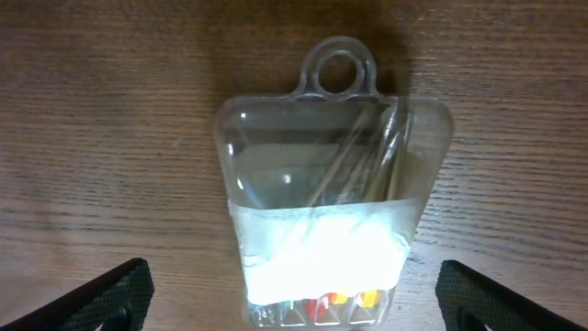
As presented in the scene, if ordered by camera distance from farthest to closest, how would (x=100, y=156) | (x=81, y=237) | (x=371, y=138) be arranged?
(x=81, y=237) > (x=100, y=156) > (x=371, y=138)

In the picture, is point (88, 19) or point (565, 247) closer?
point (88, 19)

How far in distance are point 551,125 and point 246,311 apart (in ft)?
0.572

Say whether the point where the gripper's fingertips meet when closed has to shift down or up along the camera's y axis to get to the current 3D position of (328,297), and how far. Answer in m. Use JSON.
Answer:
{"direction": "down", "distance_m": 0.022}

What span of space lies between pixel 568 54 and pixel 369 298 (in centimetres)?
11.8

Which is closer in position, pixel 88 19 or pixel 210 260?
pixel 88 19

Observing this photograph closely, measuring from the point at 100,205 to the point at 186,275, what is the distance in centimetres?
5.8

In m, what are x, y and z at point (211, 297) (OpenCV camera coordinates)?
(-0.046, 0.077, 0.172)

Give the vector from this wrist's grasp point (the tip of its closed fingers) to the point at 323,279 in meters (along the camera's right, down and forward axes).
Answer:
(0.012, 0.007, 0.015)

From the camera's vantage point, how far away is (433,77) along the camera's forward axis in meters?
0.106

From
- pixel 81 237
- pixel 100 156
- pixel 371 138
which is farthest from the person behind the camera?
pixel 81 237

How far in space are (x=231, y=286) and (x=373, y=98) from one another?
0.432ft

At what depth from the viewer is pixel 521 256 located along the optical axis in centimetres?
14.5

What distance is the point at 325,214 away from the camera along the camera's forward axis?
0.091 meters

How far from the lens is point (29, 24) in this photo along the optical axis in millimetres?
105

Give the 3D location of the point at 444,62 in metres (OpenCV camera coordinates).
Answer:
(0.053, -0.036, 0.103)

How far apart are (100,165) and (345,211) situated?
110mm

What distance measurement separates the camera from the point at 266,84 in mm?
110

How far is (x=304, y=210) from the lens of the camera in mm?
90

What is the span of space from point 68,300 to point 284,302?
84 millimetres

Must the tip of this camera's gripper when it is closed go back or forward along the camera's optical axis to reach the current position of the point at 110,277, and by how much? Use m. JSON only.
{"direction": "back", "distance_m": 0.017}

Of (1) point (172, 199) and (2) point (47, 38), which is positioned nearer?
(2) point (47, 38)

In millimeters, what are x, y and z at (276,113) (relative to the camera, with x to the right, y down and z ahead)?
(-4, -14, 85)

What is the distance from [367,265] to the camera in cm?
10.7

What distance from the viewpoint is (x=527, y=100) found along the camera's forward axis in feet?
0.356

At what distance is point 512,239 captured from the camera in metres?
0.140

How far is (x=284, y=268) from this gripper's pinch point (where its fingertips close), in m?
0.009
